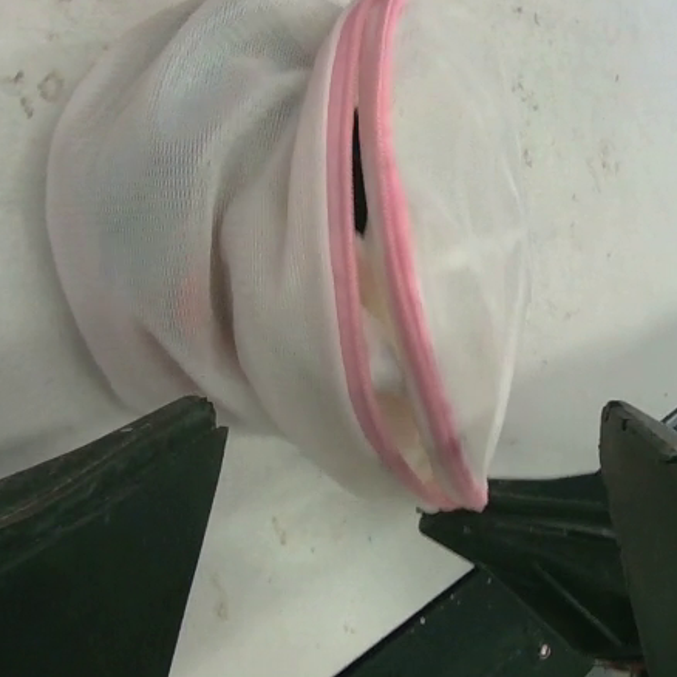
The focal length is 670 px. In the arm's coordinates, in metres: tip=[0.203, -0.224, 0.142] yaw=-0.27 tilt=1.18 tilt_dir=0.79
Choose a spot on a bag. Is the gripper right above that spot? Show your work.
Bag: at (285, 203)
Spot straight below the gripper: (349, 408)
Error right in the image ≈ -0.013 m
Error up in the image ≈ 0.049 m
Image right, in the arm's axes = (cos(yaw), sin(yaw)) = (cos(-0.27), sin(-0.27)) = (0.964, -0.267)
Image up, in the arm's axes = (-sin(yaw), cos(yaw)) = (0.267, 0.964)
Move = error right × image right + error up × image up = -0.013 × (0.964, -0.267) + 0.049 × (0.267, 0.964) = (0.001, 0.051) m
New position = tip + move = (0.203, -0.224) + (0.001, 0.051) = (0.204, -0.173) m
Distance to move = √(0.001² + 0.051²) = 0.051 m
Lined up (within 0.02 m)? 0.051 ≥ 0.02, so no
